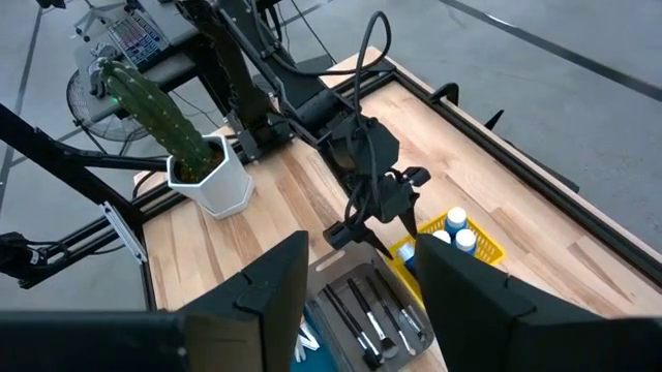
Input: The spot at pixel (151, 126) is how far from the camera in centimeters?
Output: 56.2cm
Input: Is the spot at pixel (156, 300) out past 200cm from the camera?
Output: no
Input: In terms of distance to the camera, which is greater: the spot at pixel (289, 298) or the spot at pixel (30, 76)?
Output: the spot at pixel (30, 76)
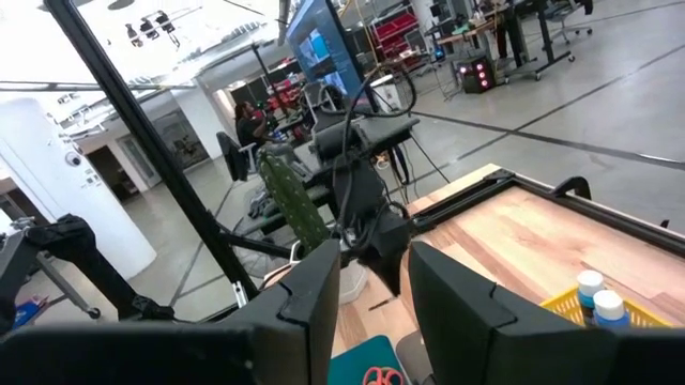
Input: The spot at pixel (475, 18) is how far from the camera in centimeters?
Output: 495.2cm
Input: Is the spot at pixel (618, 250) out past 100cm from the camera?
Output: no
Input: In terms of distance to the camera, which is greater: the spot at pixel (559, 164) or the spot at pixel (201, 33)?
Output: the spot at pixel (201, 33)
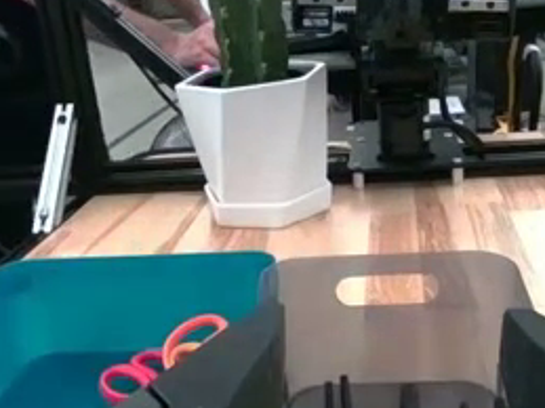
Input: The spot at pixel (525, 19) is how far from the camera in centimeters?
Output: 114.6cm
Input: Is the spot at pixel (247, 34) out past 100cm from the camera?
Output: no
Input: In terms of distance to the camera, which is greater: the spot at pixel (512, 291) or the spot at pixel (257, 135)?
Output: the spot at pixel (257, 135)
